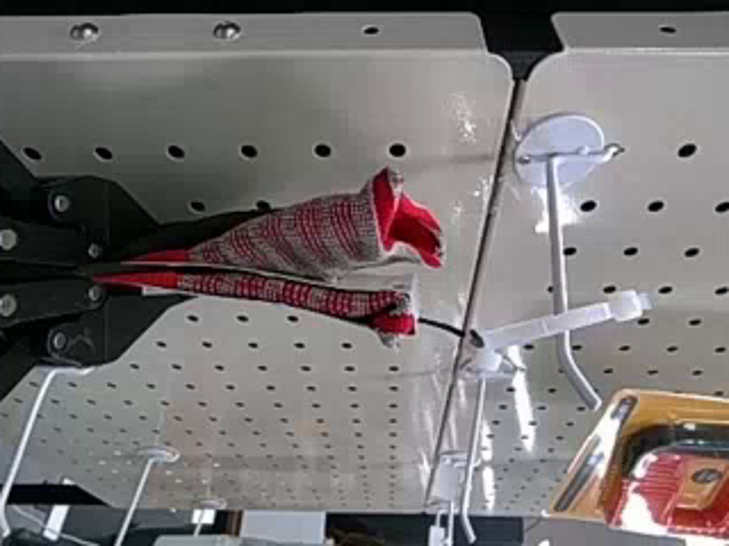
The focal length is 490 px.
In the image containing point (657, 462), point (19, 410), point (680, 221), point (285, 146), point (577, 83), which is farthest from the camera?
point (19, 410)

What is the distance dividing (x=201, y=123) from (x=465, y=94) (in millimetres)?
99

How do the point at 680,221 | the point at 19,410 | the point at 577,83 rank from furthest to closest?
1. the point at 19,410
2. the point at 680,221
3. the point at 577,83

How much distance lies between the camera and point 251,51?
6.54 inches

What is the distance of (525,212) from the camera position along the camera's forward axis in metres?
0.21

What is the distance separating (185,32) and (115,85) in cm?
3.2

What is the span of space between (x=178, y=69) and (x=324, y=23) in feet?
0.17

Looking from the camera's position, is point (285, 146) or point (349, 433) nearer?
point (285, 146)

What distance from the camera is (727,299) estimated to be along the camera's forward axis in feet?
0.84

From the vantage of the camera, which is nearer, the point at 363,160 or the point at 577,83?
the point at 577,83

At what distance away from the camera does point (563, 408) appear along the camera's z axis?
1.203ft

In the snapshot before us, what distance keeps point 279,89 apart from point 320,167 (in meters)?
0.04

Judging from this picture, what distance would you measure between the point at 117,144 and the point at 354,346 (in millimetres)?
173

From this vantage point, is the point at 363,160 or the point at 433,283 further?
the point at 433,283

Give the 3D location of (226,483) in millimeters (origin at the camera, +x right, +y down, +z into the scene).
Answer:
(-150, 230, 540)

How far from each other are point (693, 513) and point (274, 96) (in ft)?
1.06

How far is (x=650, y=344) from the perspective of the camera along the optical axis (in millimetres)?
293

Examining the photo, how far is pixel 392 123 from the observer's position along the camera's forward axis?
0.18 meters

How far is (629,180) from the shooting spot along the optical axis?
20.0cm

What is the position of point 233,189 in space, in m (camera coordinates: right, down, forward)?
(-0.055, -0.035, 0.211)

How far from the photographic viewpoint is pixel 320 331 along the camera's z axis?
29.3 cm

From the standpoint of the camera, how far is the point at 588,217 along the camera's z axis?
0.709 feet

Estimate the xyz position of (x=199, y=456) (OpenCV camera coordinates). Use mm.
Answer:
(-157, 175, 472)
